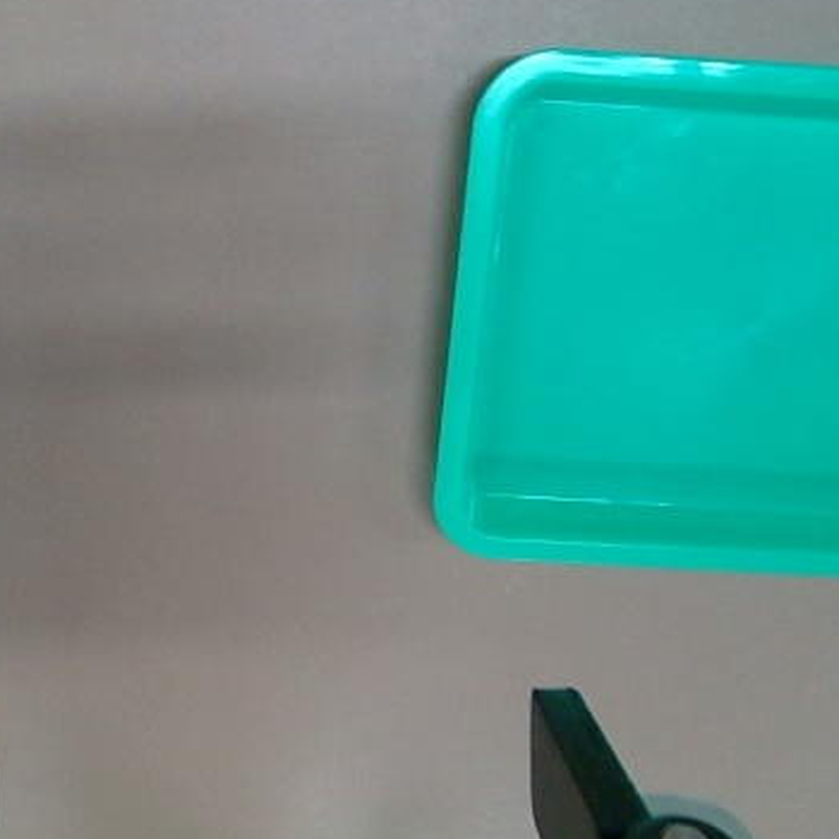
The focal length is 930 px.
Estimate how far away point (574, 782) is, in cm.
12.2
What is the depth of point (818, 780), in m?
0.59
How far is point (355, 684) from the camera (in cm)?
56.4
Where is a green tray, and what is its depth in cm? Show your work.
Location: (770, 305)
Edge pixels: (750, 568), (781, 65)
Apparent size = sqrt((781 - 750)^2 + (568 - 65)^2) = 504 px
Physical size ≈ 26.2 cm
Distance from the camera = focal length * physical size / apparent size = 930 * 26.2 / 504 = 48.3 cm
